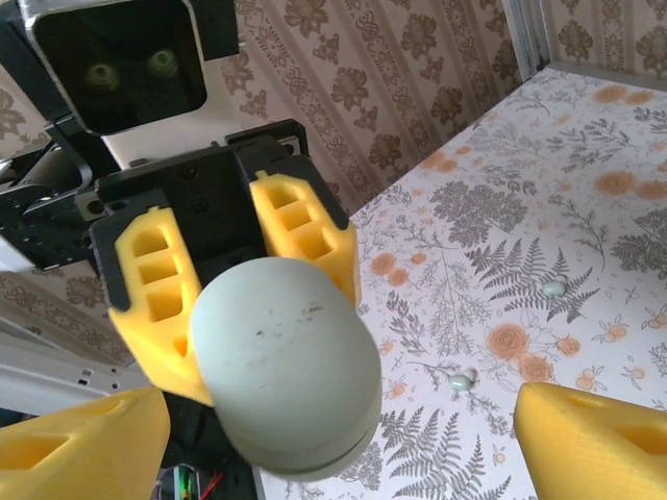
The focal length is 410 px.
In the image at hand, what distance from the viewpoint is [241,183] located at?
16.5 cm

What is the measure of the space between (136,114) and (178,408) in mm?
411

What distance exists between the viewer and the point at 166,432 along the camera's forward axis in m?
0.095

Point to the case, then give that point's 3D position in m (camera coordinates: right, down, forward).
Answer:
(282, 354), at (-0.012, 0.024, 0.094)

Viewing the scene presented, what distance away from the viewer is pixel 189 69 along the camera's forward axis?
0.129m

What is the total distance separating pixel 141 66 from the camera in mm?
121

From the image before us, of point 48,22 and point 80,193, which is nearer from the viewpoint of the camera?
point 48,22

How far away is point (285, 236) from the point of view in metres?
0.135

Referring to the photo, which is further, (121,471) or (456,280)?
(456,280)

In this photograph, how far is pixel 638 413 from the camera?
73mm

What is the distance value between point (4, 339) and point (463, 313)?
1.526 ft

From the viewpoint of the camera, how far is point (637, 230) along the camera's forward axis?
1.416 ft

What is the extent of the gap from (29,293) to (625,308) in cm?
82.9

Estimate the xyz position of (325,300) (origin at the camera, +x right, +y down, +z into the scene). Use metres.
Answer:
(-0.003, 0.013, 0.105)

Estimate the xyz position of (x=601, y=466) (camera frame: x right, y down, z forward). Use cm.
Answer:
(4.3, 3.5, 6.5)

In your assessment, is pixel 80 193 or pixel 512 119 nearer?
pixel 80 193

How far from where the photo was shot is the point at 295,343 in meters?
0.095

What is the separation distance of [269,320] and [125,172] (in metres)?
0.094
